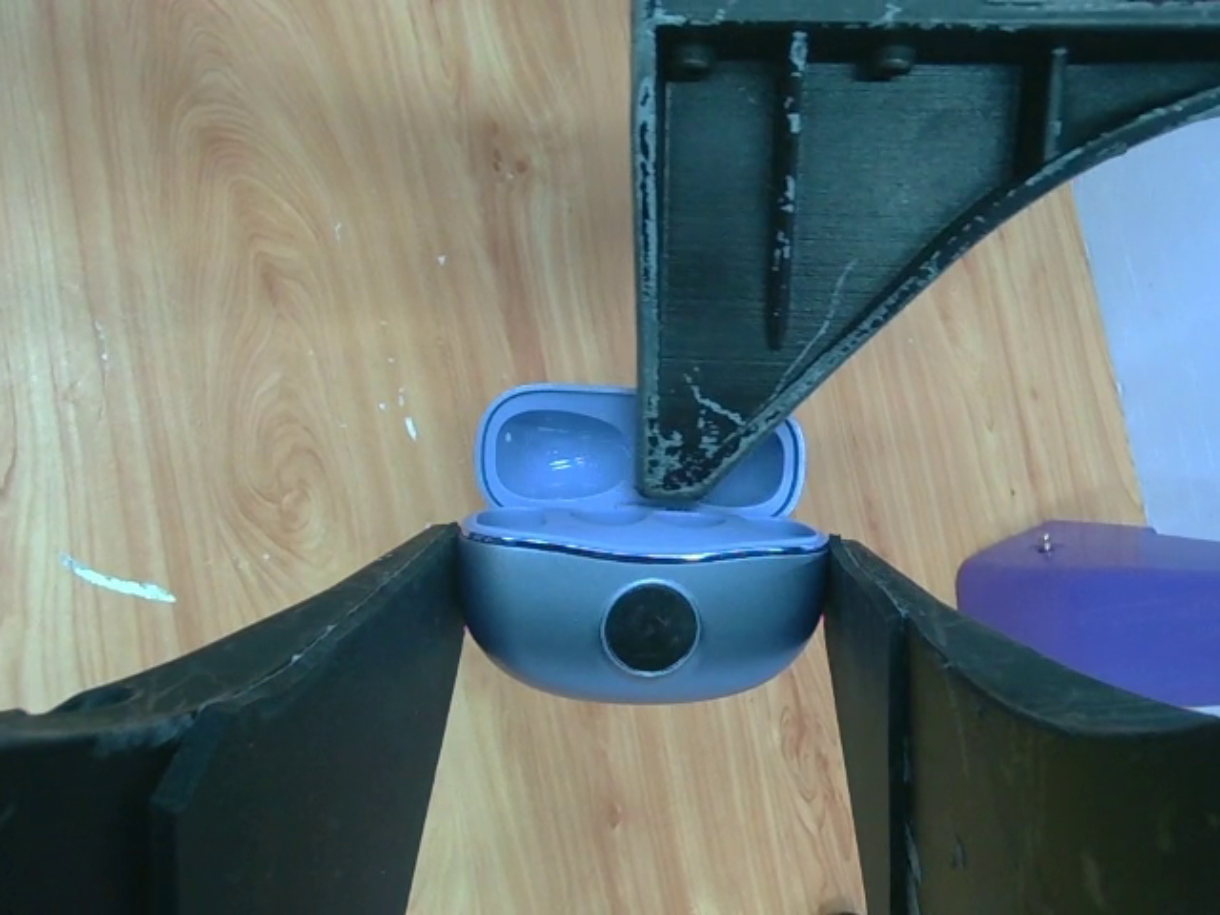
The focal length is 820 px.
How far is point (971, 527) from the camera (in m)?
0.476
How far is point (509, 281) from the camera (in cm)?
34.3
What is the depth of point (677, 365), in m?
0.142
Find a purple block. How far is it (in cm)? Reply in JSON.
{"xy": [1198, 620], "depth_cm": 37.1}
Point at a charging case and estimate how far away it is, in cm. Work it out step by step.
Pixel: (641, 601)
Opposite edges: (461, 530), (823, 566)
Size in pixels = sqrt((823 - 461)**2 + (566 - 530)**2) = 364 px
True size ~ 5.9 cm
Depth = focal length * true size / size in pixels = 820 * 5.9 / 364 = 13.3 cm
